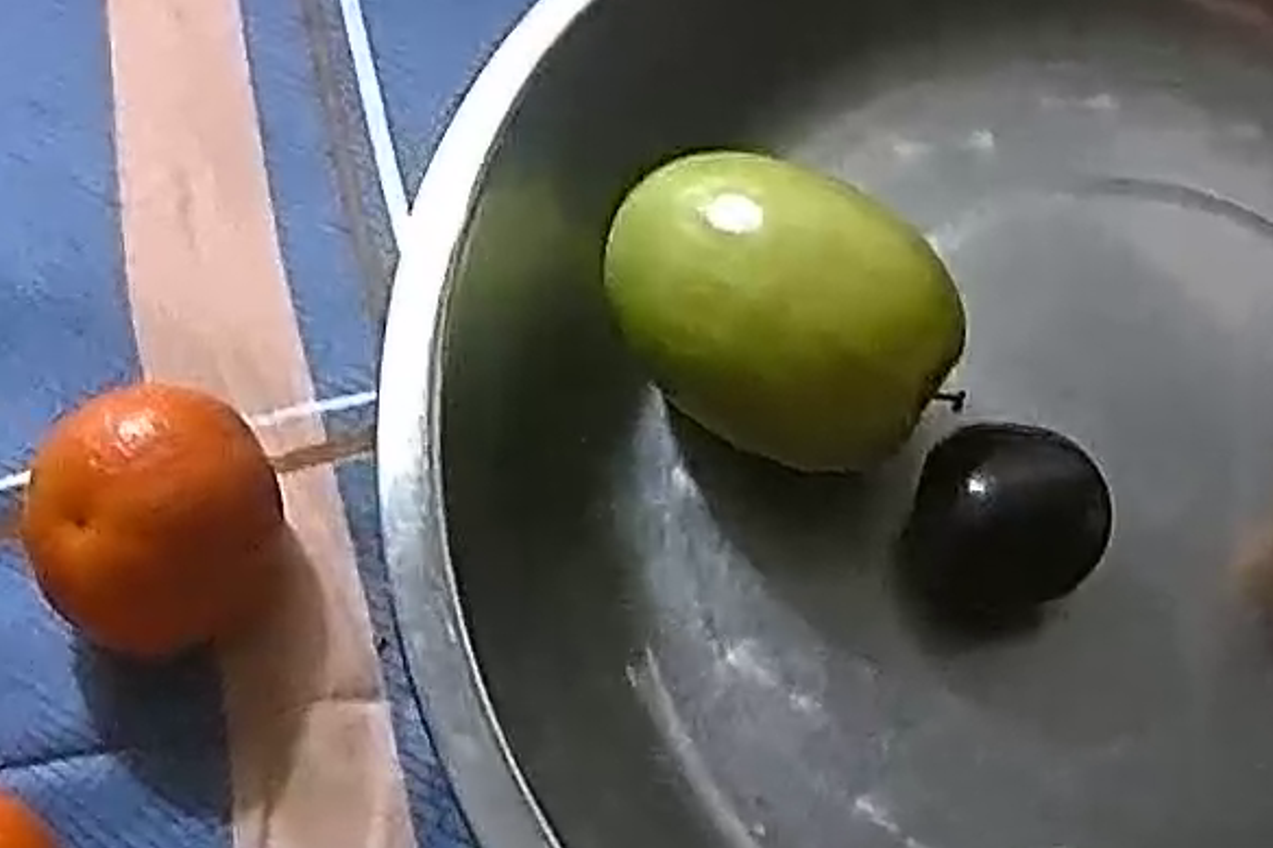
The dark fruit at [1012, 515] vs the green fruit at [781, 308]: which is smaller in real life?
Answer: The dark fruit.
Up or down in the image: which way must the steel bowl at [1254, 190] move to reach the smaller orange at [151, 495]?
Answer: Down.
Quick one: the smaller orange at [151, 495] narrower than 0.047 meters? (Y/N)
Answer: Y.
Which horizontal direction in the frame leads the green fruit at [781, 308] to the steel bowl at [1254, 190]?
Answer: Right.
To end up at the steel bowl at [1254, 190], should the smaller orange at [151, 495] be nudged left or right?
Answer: Right.
